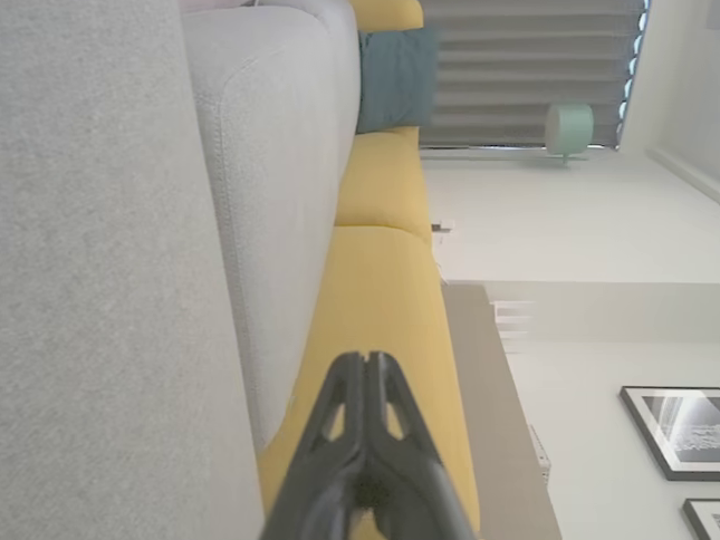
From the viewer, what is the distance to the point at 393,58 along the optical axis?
269.1 cm

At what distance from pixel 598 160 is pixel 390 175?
6.790ft

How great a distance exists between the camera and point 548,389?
6.393 feet

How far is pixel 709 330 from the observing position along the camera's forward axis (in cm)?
219.0

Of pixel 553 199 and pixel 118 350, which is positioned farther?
pixel 553 199

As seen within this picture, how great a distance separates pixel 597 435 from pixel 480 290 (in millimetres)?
653

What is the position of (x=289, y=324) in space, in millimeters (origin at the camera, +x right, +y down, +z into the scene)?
(-106, 83, 823)

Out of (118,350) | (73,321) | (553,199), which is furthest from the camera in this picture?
(553,199)

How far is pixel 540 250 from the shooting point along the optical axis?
2379mm

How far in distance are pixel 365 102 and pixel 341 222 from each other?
1092mm

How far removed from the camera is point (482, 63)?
11.913 ft

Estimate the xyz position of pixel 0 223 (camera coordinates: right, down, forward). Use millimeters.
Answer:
(-120, -15, 182)

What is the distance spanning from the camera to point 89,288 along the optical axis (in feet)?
0.759

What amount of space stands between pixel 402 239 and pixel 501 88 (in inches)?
95.36

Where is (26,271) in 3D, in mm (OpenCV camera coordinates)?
(-119, 1, 193)

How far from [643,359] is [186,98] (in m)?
2.172

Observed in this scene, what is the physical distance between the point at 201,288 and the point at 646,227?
269.8cm

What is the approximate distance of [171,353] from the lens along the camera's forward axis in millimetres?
313

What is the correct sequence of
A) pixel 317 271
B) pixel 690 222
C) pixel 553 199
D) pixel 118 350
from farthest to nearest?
pixel 553 199 → pixel 690 222 → pixel 317 271 → pixel 118 350

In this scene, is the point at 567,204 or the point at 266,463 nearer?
the point at 266,463

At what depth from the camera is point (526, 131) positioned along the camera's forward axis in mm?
3823

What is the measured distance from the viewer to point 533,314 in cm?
217.1

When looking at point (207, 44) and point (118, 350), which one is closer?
point (118, 350)
